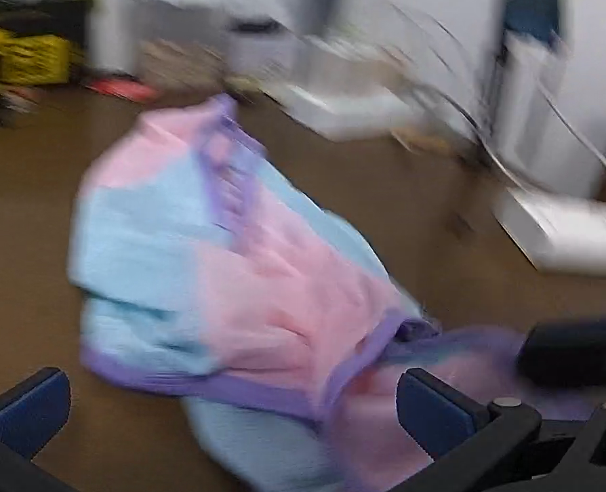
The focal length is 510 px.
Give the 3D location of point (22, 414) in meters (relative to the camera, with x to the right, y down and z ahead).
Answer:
(-0.062, 0.038, 0.097)

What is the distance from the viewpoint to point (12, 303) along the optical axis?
0.234 metres

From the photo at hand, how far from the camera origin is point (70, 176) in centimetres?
35.8

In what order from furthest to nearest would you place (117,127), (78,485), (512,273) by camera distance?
(117,127)
(512,273)
(78,485)

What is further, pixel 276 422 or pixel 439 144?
pixel 439 144

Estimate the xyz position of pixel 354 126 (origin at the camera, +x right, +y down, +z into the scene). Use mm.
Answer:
(58, -130, 545)

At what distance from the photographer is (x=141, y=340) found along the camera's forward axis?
215 millimetres

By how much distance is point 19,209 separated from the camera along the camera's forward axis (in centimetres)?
30.9

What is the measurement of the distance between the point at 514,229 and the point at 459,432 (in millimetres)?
335

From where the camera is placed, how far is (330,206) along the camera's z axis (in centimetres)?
38.7

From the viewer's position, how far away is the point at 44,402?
4.28 inches

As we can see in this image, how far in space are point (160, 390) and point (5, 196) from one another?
0.697ft

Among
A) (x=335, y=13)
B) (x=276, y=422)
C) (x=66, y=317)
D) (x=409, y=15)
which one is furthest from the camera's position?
(x=409, y=15)

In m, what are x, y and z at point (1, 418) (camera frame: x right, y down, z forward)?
(-0.062, 0.037, 0.088)

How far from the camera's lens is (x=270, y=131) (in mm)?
507

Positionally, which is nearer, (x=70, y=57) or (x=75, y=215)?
(x=75, y=215)

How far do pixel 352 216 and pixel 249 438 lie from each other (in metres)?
0.222

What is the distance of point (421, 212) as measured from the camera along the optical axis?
41.0 cm

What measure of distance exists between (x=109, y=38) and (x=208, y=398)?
549mm

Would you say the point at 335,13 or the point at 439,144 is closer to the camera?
the point at 439,144

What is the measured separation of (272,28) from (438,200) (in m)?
0.363

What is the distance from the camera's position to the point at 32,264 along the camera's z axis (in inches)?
10.41

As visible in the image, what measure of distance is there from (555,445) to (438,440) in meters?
0.033
